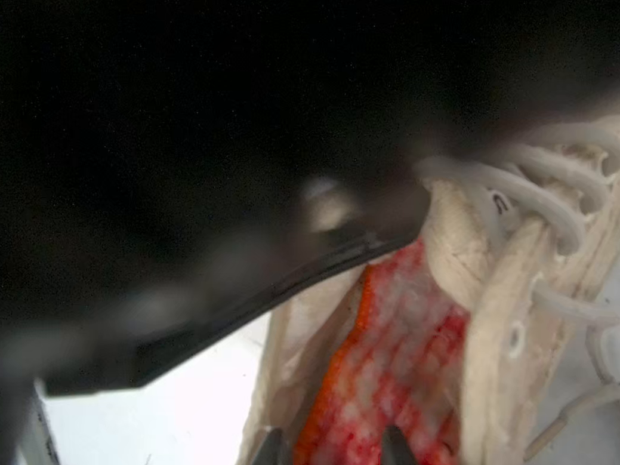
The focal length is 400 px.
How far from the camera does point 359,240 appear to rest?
9.7cm

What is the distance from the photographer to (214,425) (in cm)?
18.6

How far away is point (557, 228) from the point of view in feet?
0.315

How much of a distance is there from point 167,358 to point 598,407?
0.491 feet

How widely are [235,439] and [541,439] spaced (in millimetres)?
123

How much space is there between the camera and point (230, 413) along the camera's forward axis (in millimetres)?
185

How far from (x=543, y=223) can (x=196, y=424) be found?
166mm

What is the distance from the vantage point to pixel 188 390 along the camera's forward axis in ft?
0.642

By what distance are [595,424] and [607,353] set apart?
0.024 m

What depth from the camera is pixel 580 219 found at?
0.323 ft

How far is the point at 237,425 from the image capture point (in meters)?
0.182

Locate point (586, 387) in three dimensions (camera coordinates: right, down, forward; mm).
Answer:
(102, 53, 144)

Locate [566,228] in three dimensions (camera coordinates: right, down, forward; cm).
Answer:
(6.4, -0.1, 9.6)

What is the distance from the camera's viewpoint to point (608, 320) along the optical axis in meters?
0.139

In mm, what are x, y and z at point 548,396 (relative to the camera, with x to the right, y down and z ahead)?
(89, 57, 147)

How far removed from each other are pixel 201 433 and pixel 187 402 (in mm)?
15

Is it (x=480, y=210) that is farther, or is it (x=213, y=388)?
(x=213, y=388)

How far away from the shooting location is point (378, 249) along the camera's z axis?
10.0 cm

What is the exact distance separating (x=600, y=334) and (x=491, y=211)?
3.55 inches
